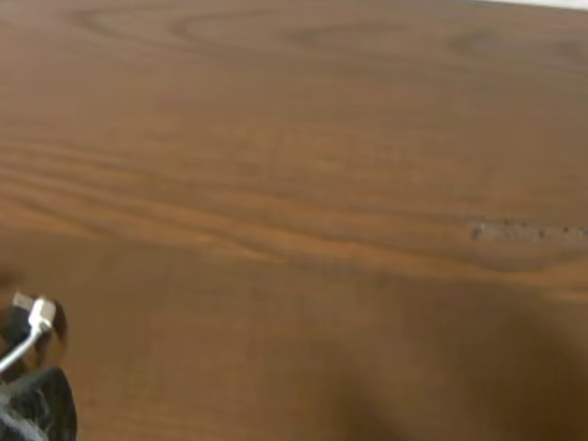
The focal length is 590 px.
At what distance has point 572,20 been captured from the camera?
49.8 centimetres

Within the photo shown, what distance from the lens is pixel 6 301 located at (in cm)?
31.1

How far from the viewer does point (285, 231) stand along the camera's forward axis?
335mm

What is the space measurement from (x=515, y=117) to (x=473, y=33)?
0.122 m

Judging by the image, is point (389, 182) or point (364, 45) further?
point (364, 45)

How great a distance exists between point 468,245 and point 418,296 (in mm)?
47

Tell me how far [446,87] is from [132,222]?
0.244m

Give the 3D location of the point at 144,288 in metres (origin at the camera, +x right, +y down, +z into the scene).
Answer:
(-0.076, 0.035, 0.311)

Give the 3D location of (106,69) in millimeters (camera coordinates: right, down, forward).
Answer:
(-142, -116, 463)

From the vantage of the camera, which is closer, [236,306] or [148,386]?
[148,386]

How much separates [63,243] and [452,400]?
0.733ft

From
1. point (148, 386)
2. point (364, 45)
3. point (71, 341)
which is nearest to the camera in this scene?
point (148, 386)

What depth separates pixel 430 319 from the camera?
286mm

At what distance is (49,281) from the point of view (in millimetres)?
318

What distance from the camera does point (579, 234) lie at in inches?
12.58

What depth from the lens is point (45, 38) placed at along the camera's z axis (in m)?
0.500

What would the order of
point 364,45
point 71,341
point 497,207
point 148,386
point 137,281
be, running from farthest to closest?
point 364,45 > point 497,207 > point 137,281 > point 71,341 > point 148,386

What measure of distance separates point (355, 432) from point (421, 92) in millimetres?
265

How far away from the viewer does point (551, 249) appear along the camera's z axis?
0.313 metres

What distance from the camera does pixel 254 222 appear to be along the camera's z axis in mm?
341

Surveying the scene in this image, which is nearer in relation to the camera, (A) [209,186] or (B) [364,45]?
(A) [209,186]

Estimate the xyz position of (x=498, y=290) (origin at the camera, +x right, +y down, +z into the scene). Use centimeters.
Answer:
(10.7, 3.7, 29.6)

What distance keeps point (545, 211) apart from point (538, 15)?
25.8 centimetres
